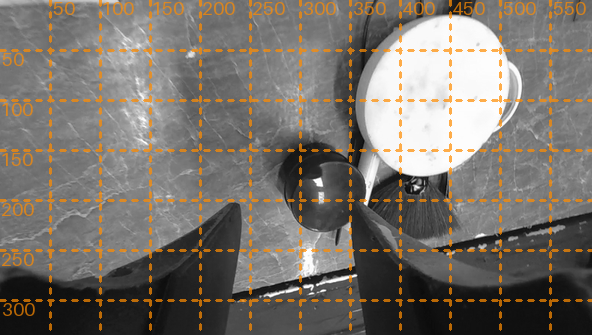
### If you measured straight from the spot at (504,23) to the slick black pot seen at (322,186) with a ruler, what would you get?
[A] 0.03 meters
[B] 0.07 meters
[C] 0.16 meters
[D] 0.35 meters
C

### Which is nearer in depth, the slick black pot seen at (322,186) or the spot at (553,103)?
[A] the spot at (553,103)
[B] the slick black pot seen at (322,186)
B

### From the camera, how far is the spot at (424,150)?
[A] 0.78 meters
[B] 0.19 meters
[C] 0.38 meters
B

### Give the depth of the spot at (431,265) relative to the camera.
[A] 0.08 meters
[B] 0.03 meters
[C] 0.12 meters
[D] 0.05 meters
A

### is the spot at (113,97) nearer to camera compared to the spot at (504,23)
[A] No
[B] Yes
B

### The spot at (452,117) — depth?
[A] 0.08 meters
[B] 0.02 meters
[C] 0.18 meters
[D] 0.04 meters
C

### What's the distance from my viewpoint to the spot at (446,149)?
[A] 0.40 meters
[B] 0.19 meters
B

